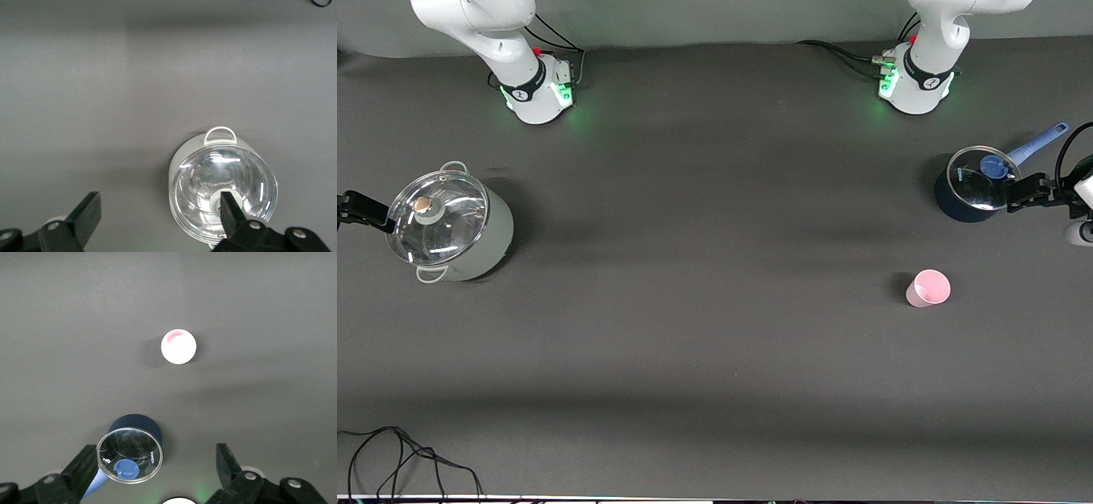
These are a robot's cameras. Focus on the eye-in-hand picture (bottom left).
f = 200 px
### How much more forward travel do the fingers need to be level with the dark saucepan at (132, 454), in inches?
Approx. 13.8 inches.

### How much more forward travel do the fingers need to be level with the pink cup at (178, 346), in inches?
Approx. 11.9 inches.

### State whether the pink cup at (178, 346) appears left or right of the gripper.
Right.

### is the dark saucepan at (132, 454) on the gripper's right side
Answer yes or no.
No.

